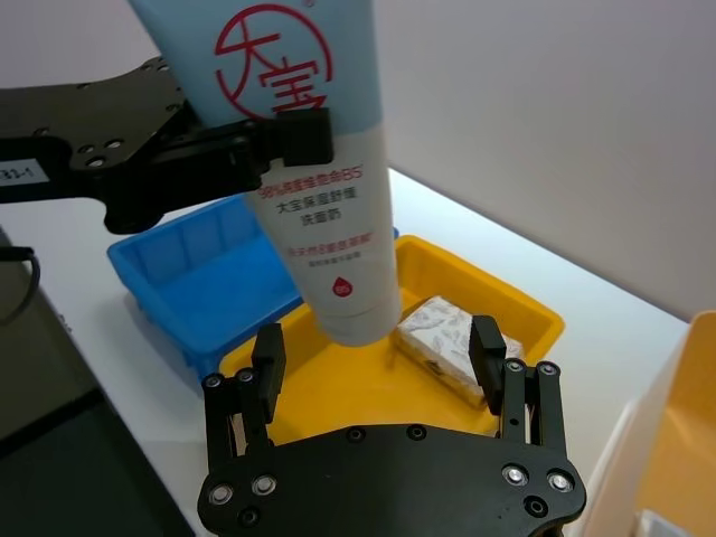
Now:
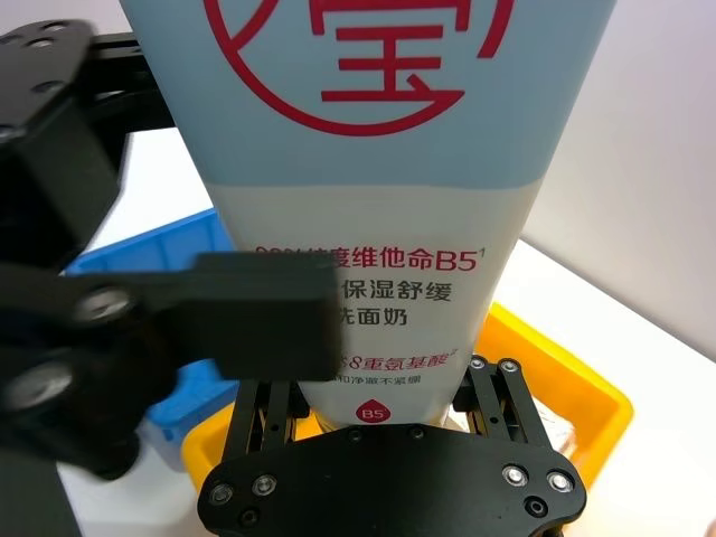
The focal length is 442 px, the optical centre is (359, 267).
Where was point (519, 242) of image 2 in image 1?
[479, 217]
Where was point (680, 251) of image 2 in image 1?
[602, 209]
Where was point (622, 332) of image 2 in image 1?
[565, 281]
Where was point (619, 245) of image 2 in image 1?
[557, 210]
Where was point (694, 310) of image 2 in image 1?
[619, 257]
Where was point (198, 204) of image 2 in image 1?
hidden
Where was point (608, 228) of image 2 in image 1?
[547, 197]
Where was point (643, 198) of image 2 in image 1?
[570, 169]
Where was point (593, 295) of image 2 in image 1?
[541, 255]
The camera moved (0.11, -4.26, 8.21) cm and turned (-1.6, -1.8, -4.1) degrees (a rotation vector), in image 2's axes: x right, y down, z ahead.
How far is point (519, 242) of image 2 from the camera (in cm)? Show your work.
Match in image 1: (479, 217)
Lens distortion: small
Corrected for the turn = (479, 217) rotated by (1.6, 1.8, 4.1) degrees = (498, 213)
Parallax in y = 213 − 242 = -29 px
Pixels from centre = 213 − 267 = -54 px
Depth = (focal length × move down − pixels from centre × move ahead) / parallax = (442 × (-4.26) − (-54) × 8.21) / (-29) = (-1882.92 − (-443.34)) / (-29) = -1439.58 / (-29) = 49.6 cm
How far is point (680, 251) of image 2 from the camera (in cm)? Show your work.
Match in image 1: (602, 209)
Lens distortion: small
Corrected for the turn = (602, 209) rotated by (1.6, 1.8, 4.1) degrees = (625, 214)
Parallax in x = 625 − 680 = -55 px
Pixels from centre = 625 − 359 = 266 px
Depth = (focal length × move right − pixels from centre × move ahead) / parallax = (442 × 0.11 − 266 × 8.21) / (-55) = (48.62 − 2183.86) / (-55) = -2135.24 / (-55) = 38.8 cm
